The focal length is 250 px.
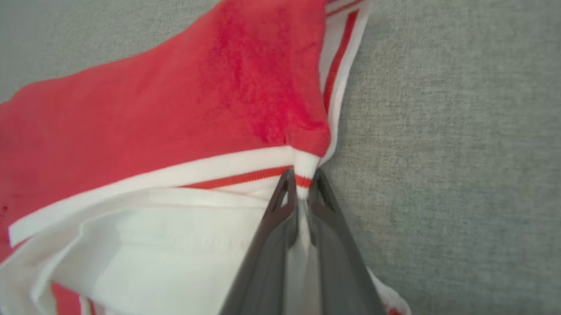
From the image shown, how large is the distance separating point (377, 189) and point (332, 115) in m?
0.03

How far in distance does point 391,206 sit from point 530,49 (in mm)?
75

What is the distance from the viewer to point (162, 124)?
0.392 feet

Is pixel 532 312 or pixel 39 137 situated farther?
pixel 39 137

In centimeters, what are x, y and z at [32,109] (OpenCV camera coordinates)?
(-15.7, -3.0, 15.8)

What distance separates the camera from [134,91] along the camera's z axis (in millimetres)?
129

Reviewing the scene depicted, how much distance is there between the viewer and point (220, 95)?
0.11 metres

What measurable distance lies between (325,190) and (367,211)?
2.0 centimetres

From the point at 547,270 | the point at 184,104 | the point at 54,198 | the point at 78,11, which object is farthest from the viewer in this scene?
the point at 78,11

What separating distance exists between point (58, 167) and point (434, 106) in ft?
0.65

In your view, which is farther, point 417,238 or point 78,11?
point 78,11

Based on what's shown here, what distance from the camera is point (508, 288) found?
0.07m

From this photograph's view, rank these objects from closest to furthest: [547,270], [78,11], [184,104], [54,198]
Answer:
[547,270]
[184,104]
[54,198]
[78,11]

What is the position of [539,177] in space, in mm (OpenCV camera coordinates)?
(86, 7, 74)

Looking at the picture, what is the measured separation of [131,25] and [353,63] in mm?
136

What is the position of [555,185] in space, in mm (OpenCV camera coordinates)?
(90, 9, 73)

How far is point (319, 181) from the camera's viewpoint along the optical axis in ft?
0.30

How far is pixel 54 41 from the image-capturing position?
0.582ft

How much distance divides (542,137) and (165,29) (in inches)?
6.92

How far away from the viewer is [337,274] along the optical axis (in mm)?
60

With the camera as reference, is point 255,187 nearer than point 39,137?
Yes

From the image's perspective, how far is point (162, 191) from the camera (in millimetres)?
117

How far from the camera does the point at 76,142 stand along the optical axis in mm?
142
